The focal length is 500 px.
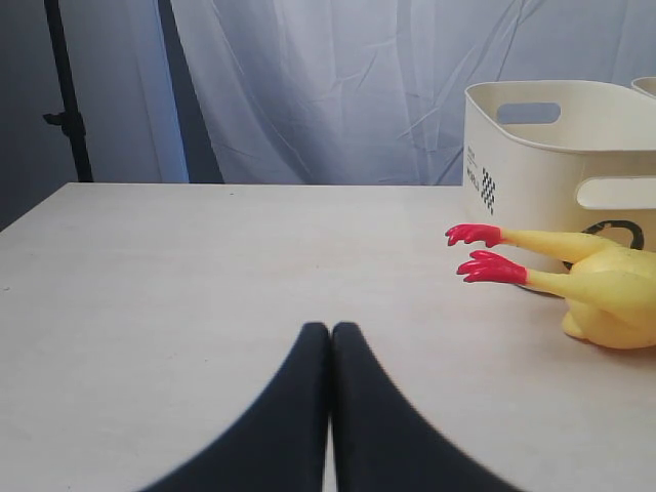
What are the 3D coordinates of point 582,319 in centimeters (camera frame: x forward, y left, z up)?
(38.3, -19.2, -7.2)

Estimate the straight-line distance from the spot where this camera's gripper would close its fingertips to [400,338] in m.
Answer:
0.310

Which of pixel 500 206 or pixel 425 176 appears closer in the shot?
pixel 500 206

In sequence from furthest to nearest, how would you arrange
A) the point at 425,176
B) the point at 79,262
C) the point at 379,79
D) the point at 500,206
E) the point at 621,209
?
the point at 425,176 > the point at 379,79 > the point at 79,262 > the point at 500,206 > the point at 621,209

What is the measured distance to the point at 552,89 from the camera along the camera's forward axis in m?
0.609

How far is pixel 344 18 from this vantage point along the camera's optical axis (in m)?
0.756

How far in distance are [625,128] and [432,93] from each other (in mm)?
304

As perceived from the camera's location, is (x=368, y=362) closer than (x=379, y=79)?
Yes

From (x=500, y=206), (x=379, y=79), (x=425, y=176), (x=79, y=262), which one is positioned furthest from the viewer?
(x=425, y=176)

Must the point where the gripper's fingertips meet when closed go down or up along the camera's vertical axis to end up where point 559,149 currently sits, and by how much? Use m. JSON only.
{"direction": "up", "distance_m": 0.089}

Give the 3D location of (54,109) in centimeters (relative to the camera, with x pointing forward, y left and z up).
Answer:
(93.7, 50.0, 20.9)

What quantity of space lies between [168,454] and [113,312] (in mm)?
174

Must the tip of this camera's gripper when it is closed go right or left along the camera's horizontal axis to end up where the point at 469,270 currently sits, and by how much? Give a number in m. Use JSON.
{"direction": "right", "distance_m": 0.100}

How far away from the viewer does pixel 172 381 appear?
381mm

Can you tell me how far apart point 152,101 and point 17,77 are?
23.2 centimetres

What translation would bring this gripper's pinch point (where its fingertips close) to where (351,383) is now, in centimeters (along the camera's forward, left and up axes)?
(-3.2, -0.3, 0.4)

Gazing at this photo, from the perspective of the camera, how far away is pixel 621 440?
1.071 ft

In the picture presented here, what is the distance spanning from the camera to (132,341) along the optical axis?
0.421 m

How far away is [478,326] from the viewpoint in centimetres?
42.9

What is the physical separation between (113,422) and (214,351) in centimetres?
8.9

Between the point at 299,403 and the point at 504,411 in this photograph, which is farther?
the point at 504,411

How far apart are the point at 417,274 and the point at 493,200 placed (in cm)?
10.1

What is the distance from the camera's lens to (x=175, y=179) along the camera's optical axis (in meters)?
1.120

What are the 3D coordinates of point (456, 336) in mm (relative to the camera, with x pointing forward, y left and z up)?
(418, -107, -94)

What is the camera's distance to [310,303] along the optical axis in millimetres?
462

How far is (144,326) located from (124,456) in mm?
132

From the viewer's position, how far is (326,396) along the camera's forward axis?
0.297 ft
